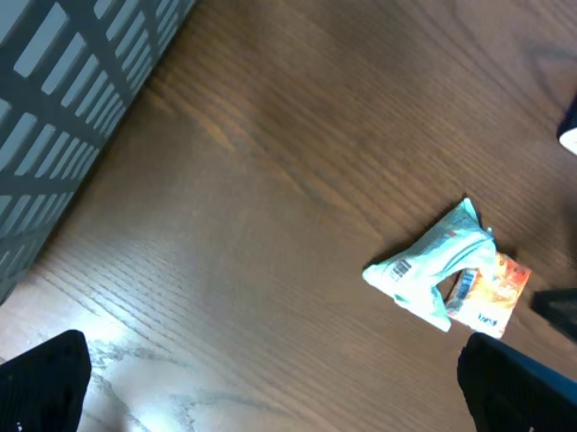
Q: Is the orange packet at pixel 483,295 further left than the gripper is?
A: no
